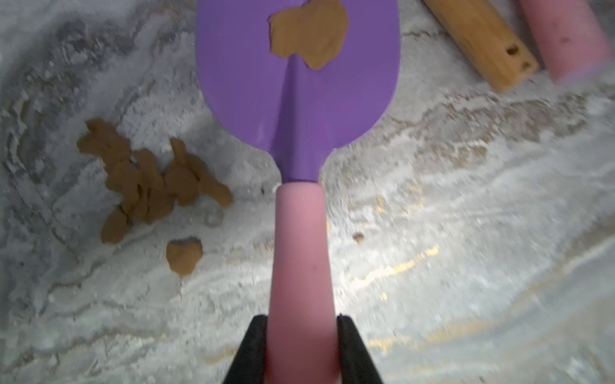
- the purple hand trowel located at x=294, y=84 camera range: 4 inches
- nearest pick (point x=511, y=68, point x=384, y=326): point x=511, y=68
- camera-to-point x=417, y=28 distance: 7 inches
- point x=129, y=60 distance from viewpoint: 7 inches
